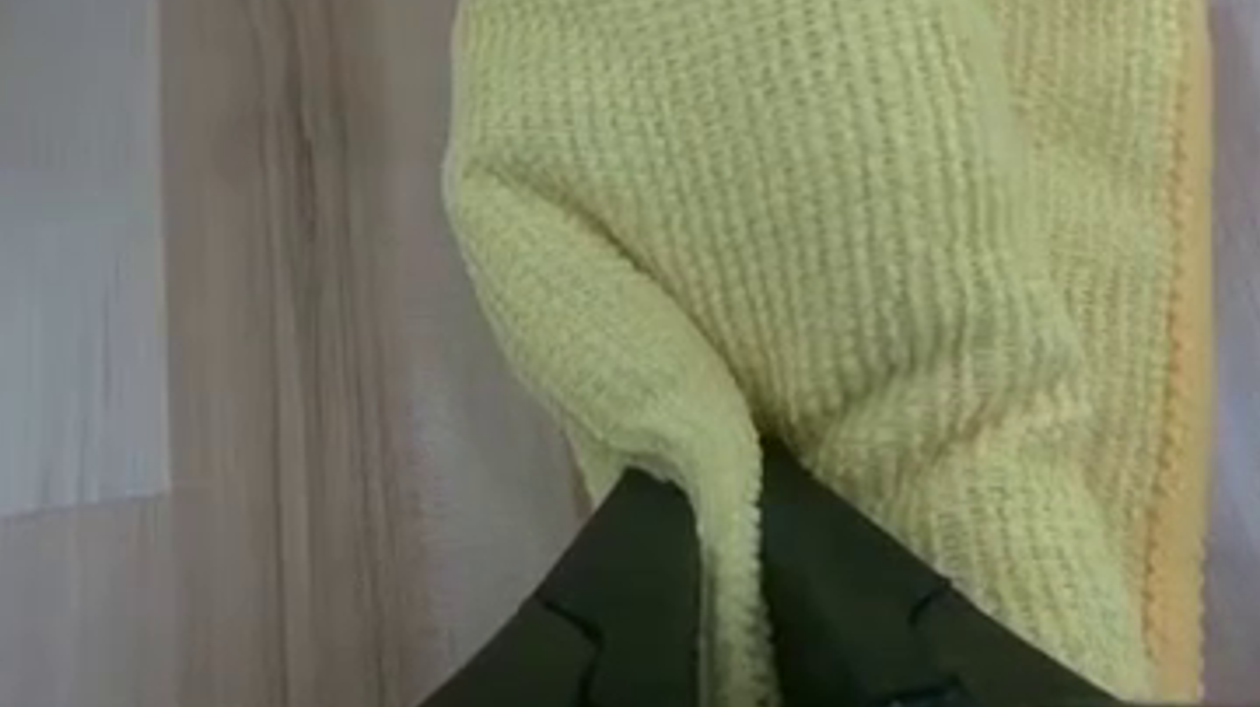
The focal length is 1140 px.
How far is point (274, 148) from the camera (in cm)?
12.6
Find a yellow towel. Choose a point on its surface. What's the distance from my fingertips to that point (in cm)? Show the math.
Where the fingertips would meet: pixel (688, 491), depth ≈ 10.9 cm
Yellow towel: pixel (834, 134), depth ≈ 10.0 cm
Forward = object depth − fingertip depth = 10.0 − 10.9 = -0.9 cm
Right of the fingertips ≈ 1.2 cm
Down from the fingertips ≈ -3.3 cm
Straight-line distance = √(forward² + right² + down²) = √((-0.9)² + 1.2² + (-3.3)²) = 3.6 cm
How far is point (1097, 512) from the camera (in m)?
0.096
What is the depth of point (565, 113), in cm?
11.0
